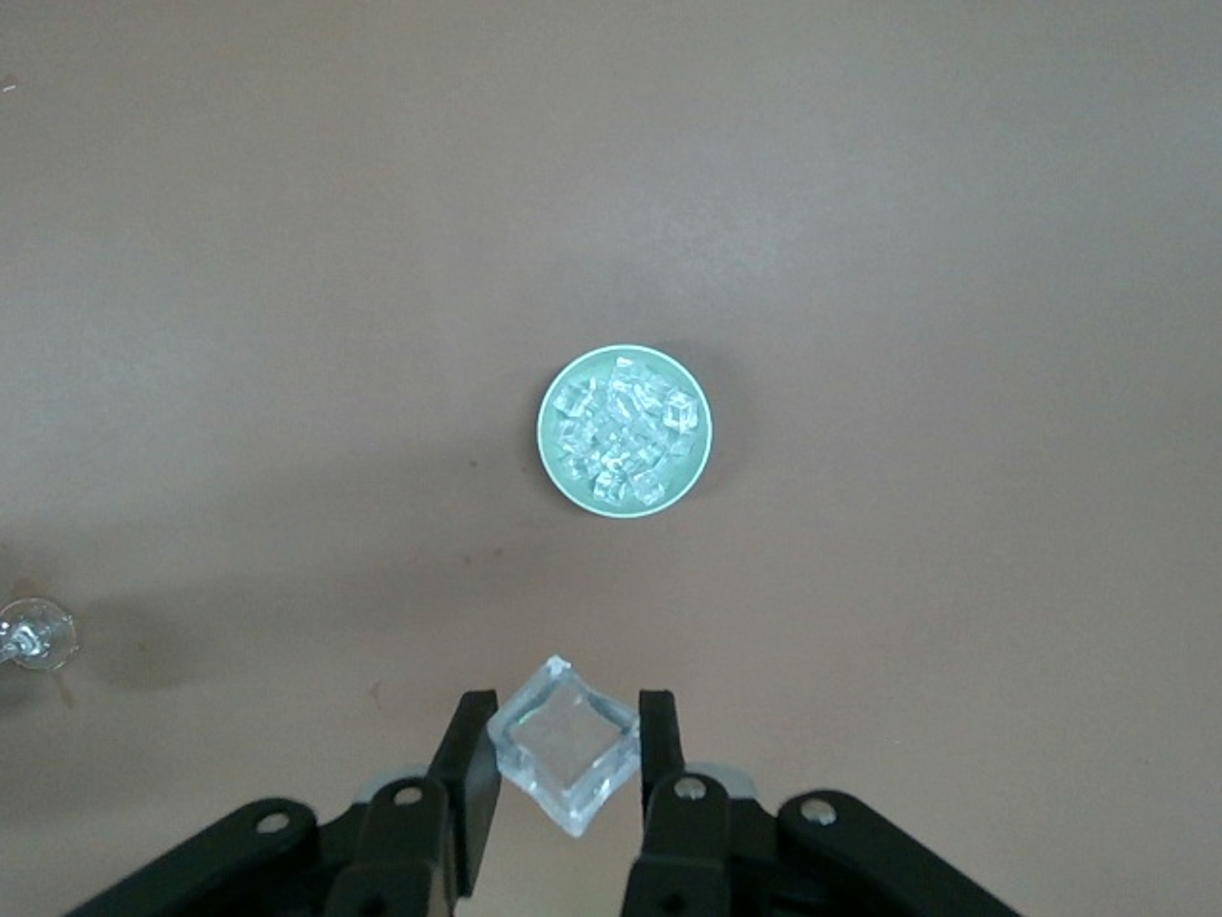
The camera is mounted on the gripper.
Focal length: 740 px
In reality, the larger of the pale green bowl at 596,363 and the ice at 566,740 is the pale green bowl.
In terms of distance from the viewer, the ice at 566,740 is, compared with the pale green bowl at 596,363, closer.
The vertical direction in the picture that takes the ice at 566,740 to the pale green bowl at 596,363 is up.
